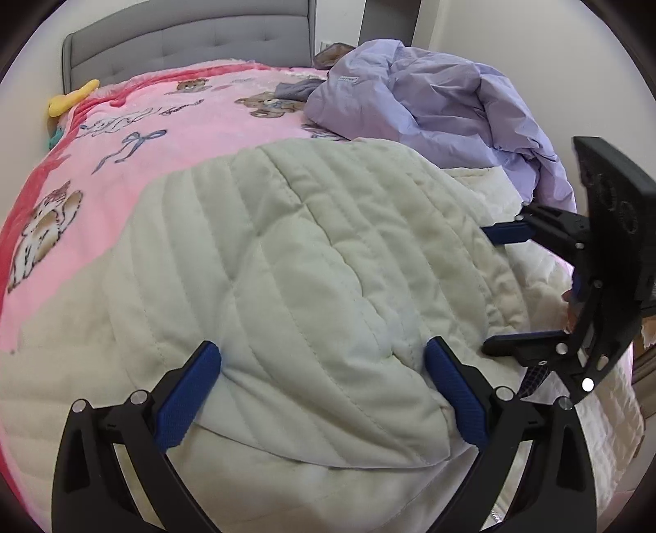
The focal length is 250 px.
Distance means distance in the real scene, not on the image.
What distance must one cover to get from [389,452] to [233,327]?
0.274 feet

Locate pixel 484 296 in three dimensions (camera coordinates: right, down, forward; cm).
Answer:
(9.5, 1.2, 12.8)

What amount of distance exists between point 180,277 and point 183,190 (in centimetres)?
6.8

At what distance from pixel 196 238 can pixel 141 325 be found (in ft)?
0.181

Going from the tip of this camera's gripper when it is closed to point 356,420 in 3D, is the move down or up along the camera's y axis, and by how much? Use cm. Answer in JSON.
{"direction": "down", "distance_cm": 1.9}

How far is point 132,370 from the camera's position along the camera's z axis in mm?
91

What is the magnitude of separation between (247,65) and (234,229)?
1.222 meters

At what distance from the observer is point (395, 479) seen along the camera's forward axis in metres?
0.077

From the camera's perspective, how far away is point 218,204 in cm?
13.5

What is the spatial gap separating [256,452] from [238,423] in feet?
0.048

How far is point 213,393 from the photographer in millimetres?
91

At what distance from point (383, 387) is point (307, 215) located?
0.092 m

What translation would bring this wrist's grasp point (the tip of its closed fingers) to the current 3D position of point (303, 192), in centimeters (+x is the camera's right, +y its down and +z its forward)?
(-1.2, -8.2, 0.7)

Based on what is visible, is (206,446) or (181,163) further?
(181,163)

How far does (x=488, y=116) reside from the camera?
268 millimetres

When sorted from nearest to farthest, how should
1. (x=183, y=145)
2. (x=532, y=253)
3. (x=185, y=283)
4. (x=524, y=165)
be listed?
(x=185, y=283), (x=532, y=253), (x=524, y=165), (x=183, y=145)

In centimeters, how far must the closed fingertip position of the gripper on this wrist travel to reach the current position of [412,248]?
7.0

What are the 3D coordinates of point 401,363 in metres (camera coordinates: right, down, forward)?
(0.033, 0.038, 0.102)

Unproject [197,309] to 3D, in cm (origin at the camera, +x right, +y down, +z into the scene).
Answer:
(-6.0, 1.6, 10.8)

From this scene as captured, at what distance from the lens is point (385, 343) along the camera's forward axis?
10.1 cm

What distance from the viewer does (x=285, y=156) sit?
15.1 cm

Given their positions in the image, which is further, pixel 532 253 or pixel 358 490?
pixel 532 253

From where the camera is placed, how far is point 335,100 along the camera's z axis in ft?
1.187

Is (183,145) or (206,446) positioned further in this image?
(183,145)

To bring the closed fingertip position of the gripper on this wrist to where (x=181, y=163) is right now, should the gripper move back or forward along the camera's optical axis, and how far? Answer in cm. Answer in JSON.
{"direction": "forward", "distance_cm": 16.3}

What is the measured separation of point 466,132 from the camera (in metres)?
0.292

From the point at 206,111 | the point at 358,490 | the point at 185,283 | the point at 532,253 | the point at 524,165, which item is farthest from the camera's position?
the point at 206,111
